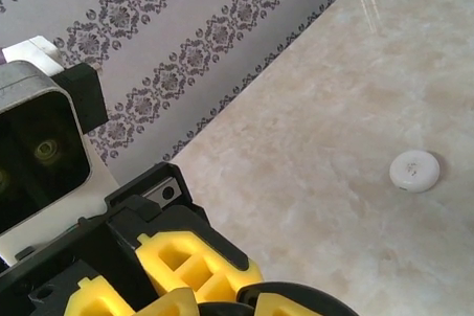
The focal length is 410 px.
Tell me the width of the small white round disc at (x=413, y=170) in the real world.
about 1.9 inches
